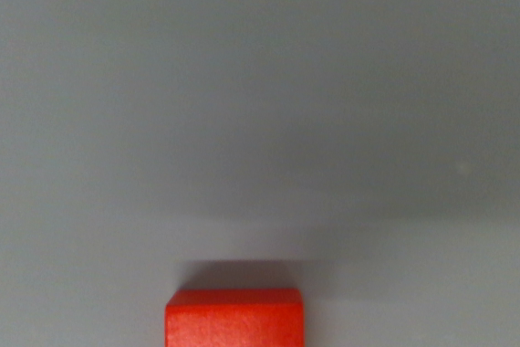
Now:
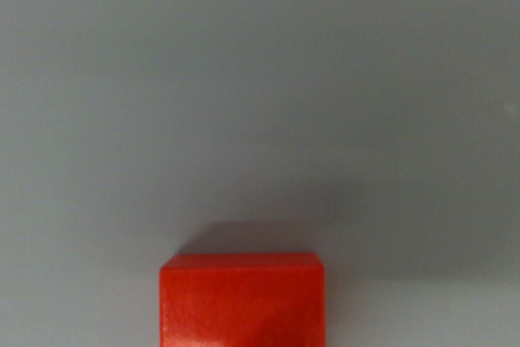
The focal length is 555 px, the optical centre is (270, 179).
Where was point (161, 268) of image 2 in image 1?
[167, 306]
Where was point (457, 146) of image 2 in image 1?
[419, 198]
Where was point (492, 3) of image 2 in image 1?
[447, 77]
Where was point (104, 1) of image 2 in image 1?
[119, 75]
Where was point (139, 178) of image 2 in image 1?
[147, 224]
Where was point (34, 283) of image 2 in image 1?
[57, 314]
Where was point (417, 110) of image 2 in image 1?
[384, 167]
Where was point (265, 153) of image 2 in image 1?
[255, 203]
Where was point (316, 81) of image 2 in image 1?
[298, 142]
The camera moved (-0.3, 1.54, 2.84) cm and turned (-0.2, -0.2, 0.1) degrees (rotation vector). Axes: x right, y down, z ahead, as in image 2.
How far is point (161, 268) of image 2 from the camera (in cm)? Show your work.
Match in image 1: (167, 306)
Lens distortion: small
Corrected for the turn = (167, 306) rotated by (0.2, 0.2, -0.1) degrees = (169, 304)
Disparity in y = 304 - 268 = 36 px
Pixels from centre = 304 - 179 = 125 px
Depth = (focal length * move down - pixels from centre * move ahead) / disparity = (555 * 1.54 - 125 * 2.84) / 36 = (854.7 - 355) / 36 = 499.7 / 36 = 13.9 cm
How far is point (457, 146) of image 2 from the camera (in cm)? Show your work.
Match in image 1: (419, 198)
Lens distortion: small
Corrected for the turn = (419, 198) rotated by (0.2, 0.2, -0.1) degrees = (421, 196)
Disparity in y = 196 - 146 = 50 px
Pixels from centre = 196 - 179 = 17 px
Depth = (focal length * move down - pixels from centre * move ahead) / disparity = (555 * 1.54 - 17 * 2.84) / 50 = (854.7 - 48.28) / 50 = 806.42 / 50 = 16.1 cm
